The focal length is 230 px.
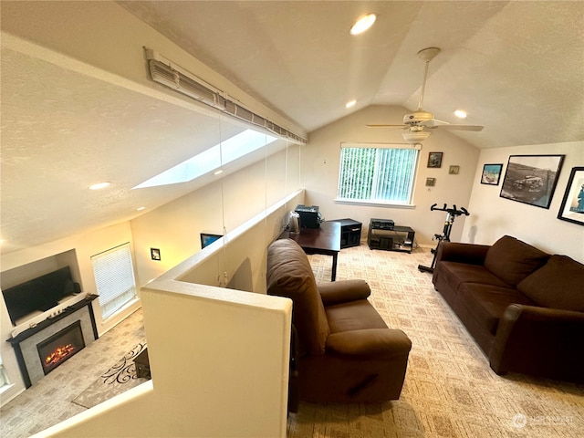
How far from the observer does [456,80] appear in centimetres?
249

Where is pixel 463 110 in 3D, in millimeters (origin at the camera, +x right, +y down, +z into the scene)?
(2289, -1447, 3100)

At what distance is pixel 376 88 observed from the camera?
121 inches

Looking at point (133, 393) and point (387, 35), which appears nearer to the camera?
point (133, 393)

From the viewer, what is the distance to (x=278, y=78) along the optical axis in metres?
1.66

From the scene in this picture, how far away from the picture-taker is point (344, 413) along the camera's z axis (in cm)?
161

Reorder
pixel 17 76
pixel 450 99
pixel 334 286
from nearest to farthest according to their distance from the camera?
1. pixel 17 76
2. pixel 334 286
3. pixel 450 99

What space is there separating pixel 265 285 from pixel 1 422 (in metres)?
3.46

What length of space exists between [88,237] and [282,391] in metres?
4.68

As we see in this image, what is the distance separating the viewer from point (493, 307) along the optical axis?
6.79 ft

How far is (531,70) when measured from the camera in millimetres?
1834

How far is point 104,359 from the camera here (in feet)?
11.9

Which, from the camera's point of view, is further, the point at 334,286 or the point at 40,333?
the point at 40,333

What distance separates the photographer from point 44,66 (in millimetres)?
688

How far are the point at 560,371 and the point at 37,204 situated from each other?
13.7ft

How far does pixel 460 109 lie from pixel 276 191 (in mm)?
3401

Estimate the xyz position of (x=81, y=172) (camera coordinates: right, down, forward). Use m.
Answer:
(-1.34, -0.29, 1.48)

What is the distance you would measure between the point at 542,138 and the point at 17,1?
433 centimetres

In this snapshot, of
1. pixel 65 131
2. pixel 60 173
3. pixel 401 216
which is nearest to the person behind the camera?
pixel 65 131

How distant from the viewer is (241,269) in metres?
1.92

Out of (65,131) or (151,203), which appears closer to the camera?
(65,131)

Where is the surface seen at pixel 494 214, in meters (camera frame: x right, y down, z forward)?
(3.25, -0.07, 3.72)

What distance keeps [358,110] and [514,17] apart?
123 inches
